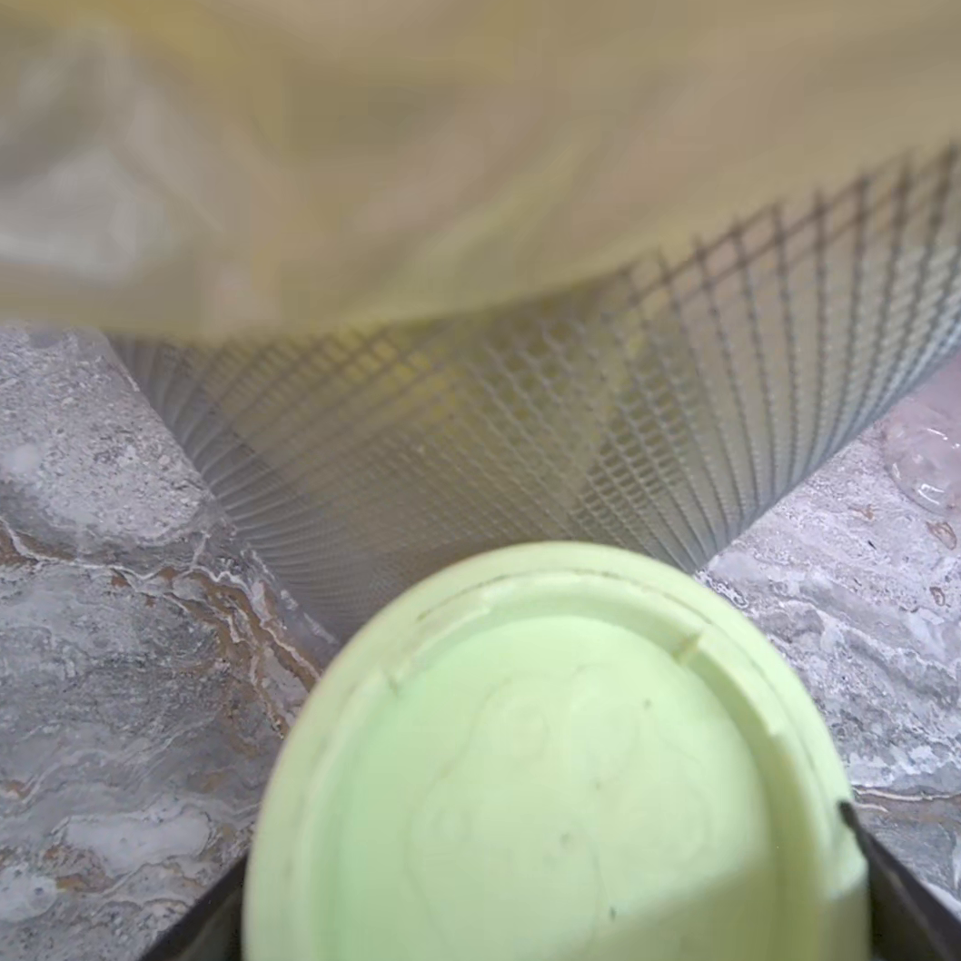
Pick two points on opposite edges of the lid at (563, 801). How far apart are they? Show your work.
Real size ≈ 7.2 cm
Edges: (263, 801), (851, 801)
Apparent size = 851 − 263 = 588 px
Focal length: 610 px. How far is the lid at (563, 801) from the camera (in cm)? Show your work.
Distance = focal length × real size / apparent size = 610 × 7.2 / 588 = 7.5 cm
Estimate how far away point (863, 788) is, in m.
0.234
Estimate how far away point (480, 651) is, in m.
0.078
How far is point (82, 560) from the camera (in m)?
0.214
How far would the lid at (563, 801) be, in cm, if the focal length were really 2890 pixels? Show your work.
Distance = focal length × real size / apparent size = 2890 × 7.2 / 588 = 35.4 cm
